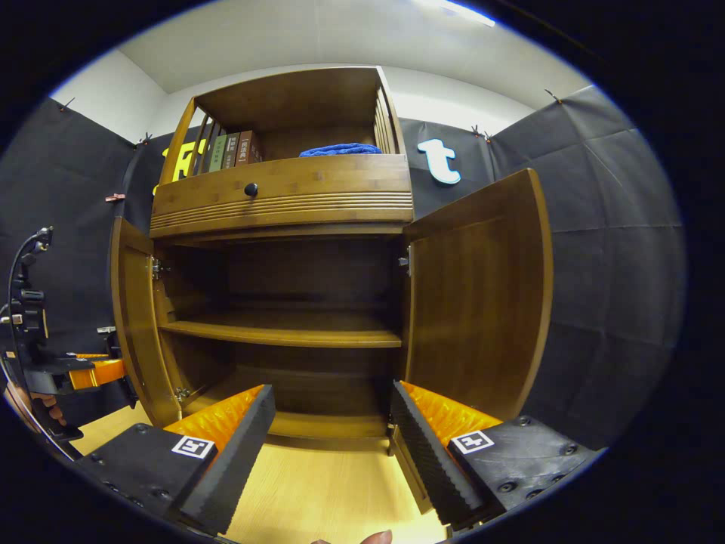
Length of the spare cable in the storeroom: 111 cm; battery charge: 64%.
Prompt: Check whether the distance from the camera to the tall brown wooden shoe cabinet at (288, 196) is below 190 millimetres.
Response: No

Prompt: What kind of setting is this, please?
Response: Indoors, with dark sheets covering the walls.

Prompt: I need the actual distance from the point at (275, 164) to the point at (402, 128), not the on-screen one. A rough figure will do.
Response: It's about 981 millimetres.

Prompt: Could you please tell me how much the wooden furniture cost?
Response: I'm sorry, but the photo doesn't show what it cost.

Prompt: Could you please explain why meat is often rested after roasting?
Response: Resting lets the juices settle back through the meat, so less is lost when it is carved.

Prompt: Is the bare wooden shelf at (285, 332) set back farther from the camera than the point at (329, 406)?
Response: No

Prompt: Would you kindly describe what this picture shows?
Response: A wide-angle view shows an open brown wooden cabinet with empty lower shelves, books and a blue cloth near the top, and two gripper jaws in the foreground.

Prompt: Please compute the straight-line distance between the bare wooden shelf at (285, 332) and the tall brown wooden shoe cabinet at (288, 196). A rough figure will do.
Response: I'd say 315 millimetres.

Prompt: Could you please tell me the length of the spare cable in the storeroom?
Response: It is 111 cm.

